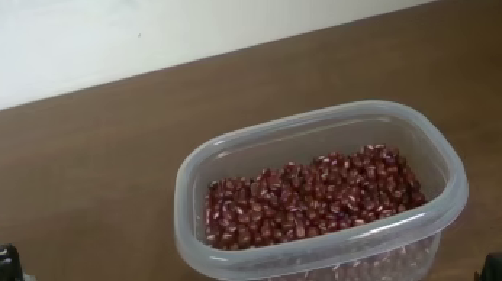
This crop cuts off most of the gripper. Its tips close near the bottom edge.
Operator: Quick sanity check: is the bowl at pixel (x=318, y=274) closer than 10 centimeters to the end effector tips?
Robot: No
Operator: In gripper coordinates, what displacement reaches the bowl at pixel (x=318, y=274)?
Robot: Right: 3.3 centimeters / down: 11.5 centimeters / forward: 11.5 centimeters
